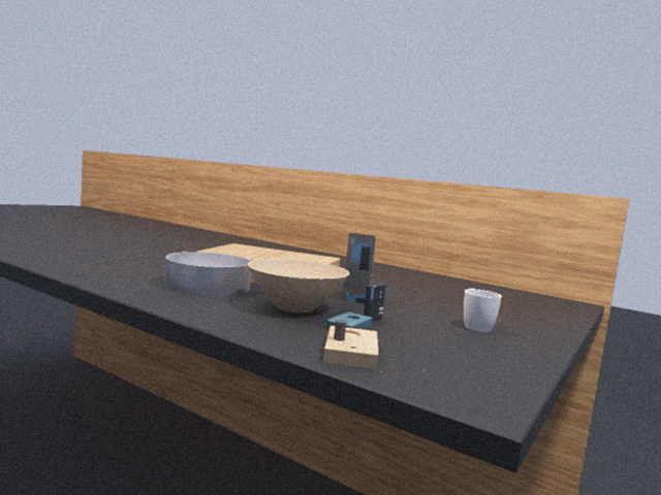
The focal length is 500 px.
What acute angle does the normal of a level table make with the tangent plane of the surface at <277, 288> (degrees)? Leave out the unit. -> 36
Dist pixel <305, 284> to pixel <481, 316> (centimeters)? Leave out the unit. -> 26
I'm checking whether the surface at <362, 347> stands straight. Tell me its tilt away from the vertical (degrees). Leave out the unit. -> 89
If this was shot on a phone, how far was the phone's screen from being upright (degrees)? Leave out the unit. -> 7
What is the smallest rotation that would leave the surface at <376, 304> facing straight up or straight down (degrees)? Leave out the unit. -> 90
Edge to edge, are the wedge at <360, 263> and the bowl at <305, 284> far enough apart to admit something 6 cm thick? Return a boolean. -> false
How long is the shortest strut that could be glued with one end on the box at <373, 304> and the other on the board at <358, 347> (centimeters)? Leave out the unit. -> 9
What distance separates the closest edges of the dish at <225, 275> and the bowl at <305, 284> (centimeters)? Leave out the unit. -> 3
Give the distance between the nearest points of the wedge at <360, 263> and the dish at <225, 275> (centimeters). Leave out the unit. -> 16
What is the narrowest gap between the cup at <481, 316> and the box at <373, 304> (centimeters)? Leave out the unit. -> 12
